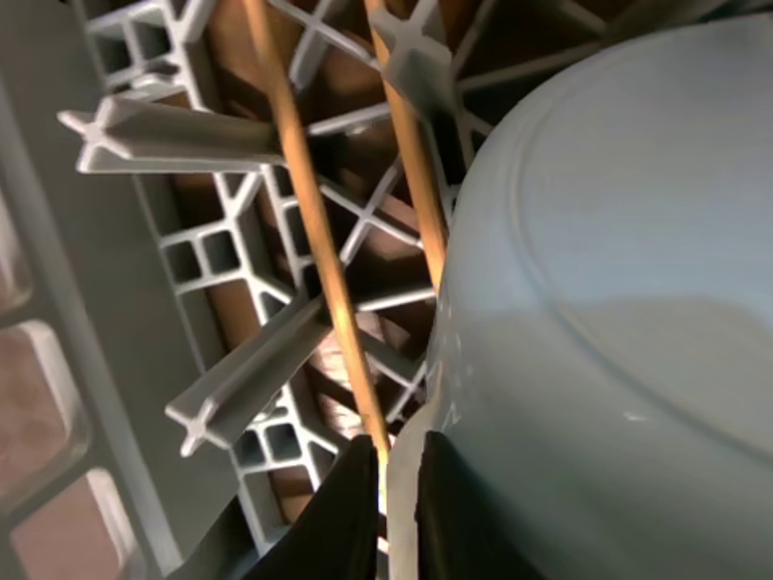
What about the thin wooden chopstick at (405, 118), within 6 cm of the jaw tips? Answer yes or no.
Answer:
No
